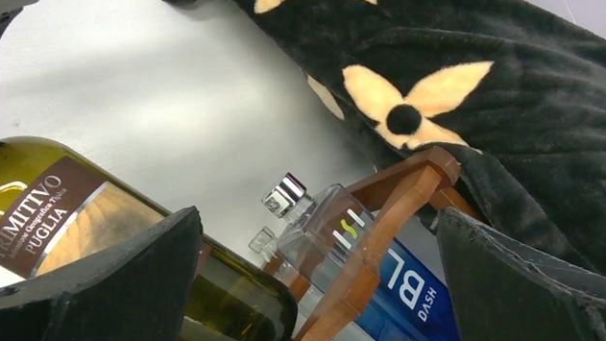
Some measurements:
If this photo were cropped to just its right half, would most of the bottle near (40, 209) survive the crop?
No.
To tow the wine rack near (416, 182) further from the centre of the photo, which side of it should the rope be tied to, left or right?
Right.
From the camera's view, which side of the bottle near (40, 209), right or left, is nearer to the gripper?
Right.
